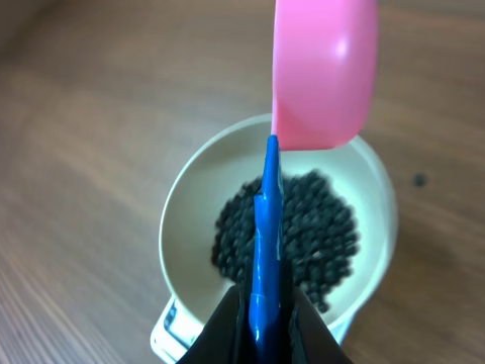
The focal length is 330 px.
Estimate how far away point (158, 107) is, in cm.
46.4
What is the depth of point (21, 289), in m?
0.397
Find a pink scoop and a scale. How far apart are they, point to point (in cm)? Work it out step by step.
Pink scoop: at (325, 39), depth ~ 11.2 cm
Scale: at (177, 328), depth ~ 30.0 cm
Difference in the image plane ~ 21.0 cm
Depth difference = 30.0 - 11.2 = 18.8 cm
Straight-line distance = sqrt(difference in the image plane**2 + depth difference**2) = sqrt(21.0**2 + 18.8**2) = 28.2 cm
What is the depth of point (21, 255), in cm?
42.2
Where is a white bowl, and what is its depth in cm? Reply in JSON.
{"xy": [224, 165], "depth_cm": 28.6}
